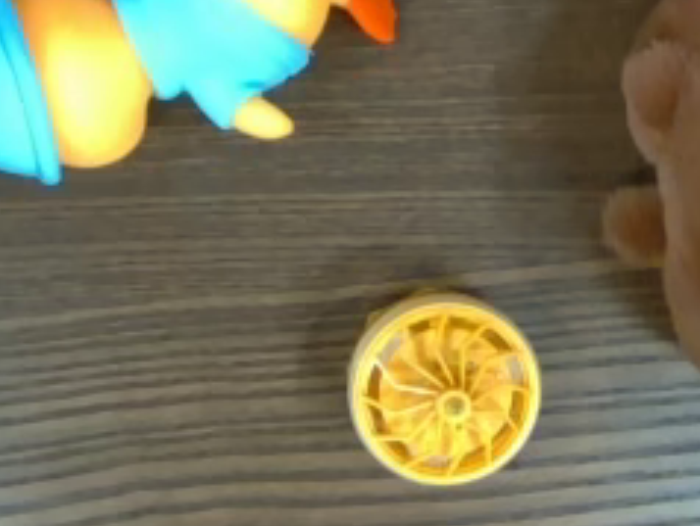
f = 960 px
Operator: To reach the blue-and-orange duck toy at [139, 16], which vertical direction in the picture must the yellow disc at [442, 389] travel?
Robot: up
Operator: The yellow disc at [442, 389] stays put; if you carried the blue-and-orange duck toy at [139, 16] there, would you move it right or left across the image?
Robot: right
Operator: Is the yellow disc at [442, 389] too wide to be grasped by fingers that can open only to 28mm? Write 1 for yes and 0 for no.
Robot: 1
